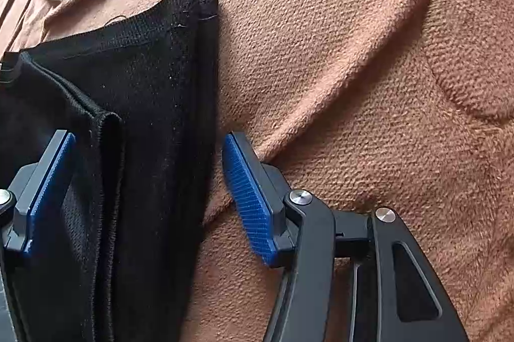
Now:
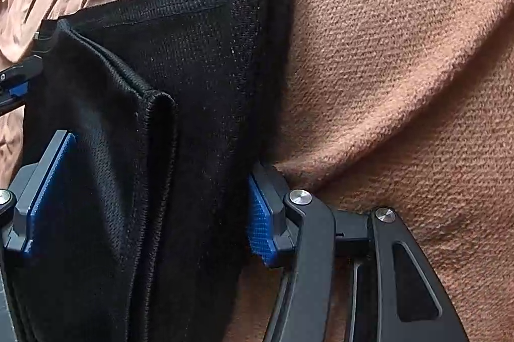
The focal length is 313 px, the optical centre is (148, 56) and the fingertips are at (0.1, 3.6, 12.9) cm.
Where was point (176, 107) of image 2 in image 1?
[123, 124]
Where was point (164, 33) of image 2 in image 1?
[113, 63]
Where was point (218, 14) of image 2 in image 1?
[157, 47]
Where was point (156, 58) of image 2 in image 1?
[107, 84]
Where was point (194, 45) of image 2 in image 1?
[139, 72]
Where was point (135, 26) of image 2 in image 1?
[88, 58]
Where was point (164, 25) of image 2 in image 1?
[113, 56]
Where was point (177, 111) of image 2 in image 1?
[124, 128]
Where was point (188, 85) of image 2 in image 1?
[134, 106]
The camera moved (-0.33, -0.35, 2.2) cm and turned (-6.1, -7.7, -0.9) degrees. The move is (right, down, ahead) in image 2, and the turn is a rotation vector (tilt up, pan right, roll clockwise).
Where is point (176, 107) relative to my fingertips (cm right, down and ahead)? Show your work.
In image 1: (123, 124)
Lens distortion: small
Without the rotation = (123, 124) rotated by (6.1, 7.7, 0.9) degrees = (164, 90)
Disparity in y = 90 - 107 = -17 px
Pixels from centre = 90 - 56 = 34 px
Depth = (focal length * move down - pixels from centre * move ahead) / disparity = (313 * (-0.35) - 34 * 2.2) / (-17) = (-109.55 - 74.8) / (-17) = -184.35 / (-17) = 10.8 cm
Right of the camera = (x - centre x) * depth / focal length = (176 - 148) * 10.8 / 313 = 1.0 cm
Down from the camera = (y - centre y) * depth / focal length = (107 - 56) * 10.8 / 313 = 1.8 cm
Offset = (right, down, depth) - fingertips = (1.0, 1.8, 10.8) - (0.1, 3.6, 12.9) = (0.9, -1.8, -2.1) cm
Between the fingers? no
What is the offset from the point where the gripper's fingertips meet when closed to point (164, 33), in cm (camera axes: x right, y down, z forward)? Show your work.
In image 1: (113, 63)
Lens distortion: too large to triangulate
Depth by eye: about 13.0 cm
Right of the camera = (x - centre x) * depth / focal length = (164 - 148) * 13.0 / 313 = 0.7 cm
Down from the camera = (y - centre y) * depth / focal length = (33 - 56) * 13.0 / 313 = -1.0 cm
Offset = (right, down, depth) - fingertips = (0.7, -1.0, 13.0) - (0.1, 3.6, 12.9) = (0.6, -4.6, 0.1) cm
Between the fingers? no
